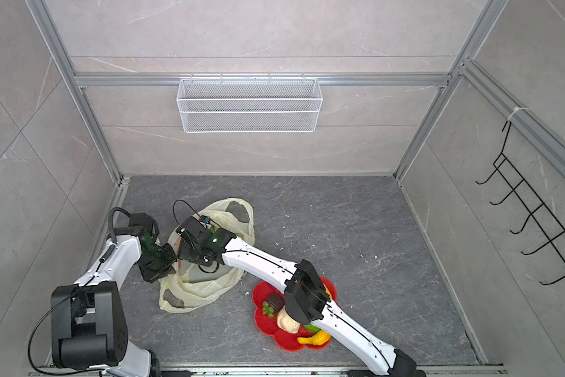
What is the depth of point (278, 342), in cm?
78.5
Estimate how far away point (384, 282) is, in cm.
93.6
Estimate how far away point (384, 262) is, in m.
0.986
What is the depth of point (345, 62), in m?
0.910
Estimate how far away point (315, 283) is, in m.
0.668
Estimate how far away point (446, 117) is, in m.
1.011
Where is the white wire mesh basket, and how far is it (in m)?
(202, 109), 0.952 m
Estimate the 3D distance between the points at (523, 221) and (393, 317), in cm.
40.6
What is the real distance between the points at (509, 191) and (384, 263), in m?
0.389
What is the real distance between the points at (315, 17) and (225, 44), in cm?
25.9
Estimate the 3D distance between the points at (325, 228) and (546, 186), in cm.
57.5
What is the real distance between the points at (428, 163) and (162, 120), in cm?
97.9
